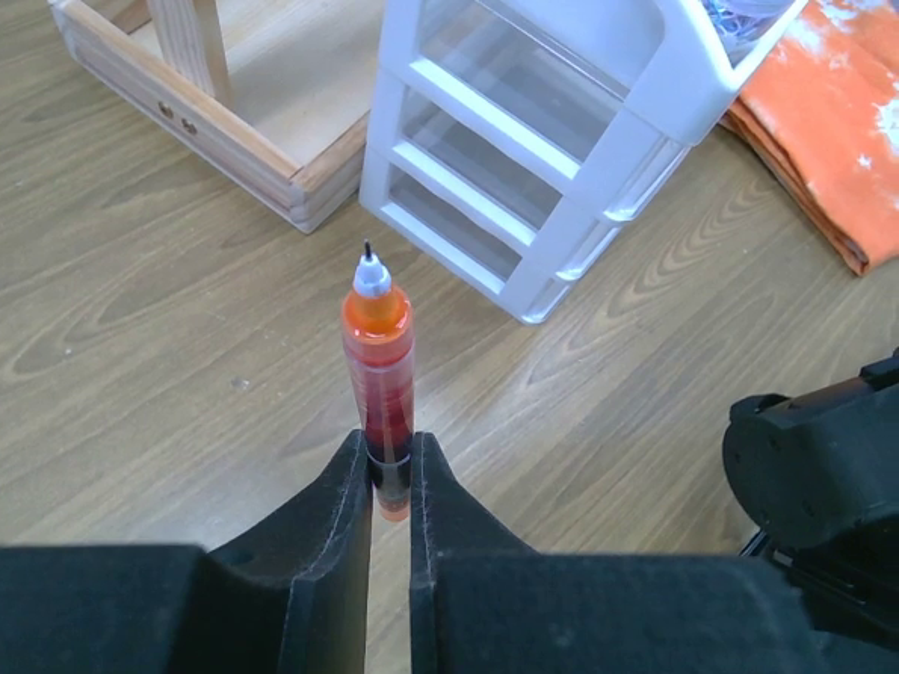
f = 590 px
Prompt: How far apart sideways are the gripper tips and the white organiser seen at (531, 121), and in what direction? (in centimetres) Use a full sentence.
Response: The left-right offset of the white organiser with respect to the end effector is 6.7 cm right.

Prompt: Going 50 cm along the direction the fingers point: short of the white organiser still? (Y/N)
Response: N.

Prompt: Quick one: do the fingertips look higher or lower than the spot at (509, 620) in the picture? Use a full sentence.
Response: In the picture, the fingertips appear higher than the spot at (509, 620).

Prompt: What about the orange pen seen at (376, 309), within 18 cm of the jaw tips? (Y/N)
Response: Y.

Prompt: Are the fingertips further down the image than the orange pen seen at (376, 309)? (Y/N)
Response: Y.

